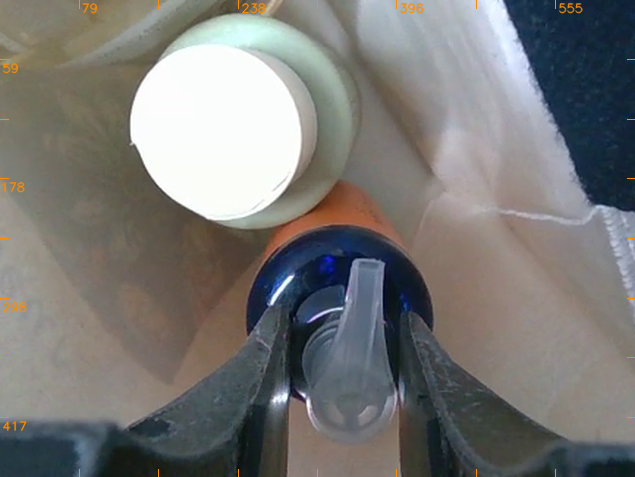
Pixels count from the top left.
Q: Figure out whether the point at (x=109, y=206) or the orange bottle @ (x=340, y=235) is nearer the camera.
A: orange bottle @ (x=340, y=235)
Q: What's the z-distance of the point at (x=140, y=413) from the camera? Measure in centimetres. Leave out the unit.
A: 17.2
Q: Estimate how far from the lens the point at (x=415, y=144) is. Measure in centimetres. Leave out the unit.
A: 30.2
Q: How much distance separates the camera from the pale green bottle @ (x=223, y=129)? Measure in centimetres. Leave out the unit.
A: 15.6
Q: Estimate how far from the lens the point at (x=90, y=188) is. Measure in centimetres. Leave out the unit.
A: 22.2
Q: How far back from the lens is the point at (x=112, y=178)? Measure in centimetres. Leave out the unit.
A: 23.7
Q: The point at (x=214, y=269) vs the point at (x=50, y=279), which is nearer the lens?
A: point at (x=50, y=279)
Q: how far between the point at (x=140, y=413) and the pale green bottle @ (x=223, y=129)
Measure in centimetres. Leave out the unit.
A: 8.7
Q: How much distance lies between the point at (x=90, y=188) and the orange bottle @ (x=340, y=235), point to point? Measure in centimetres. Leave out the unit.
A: 11.4
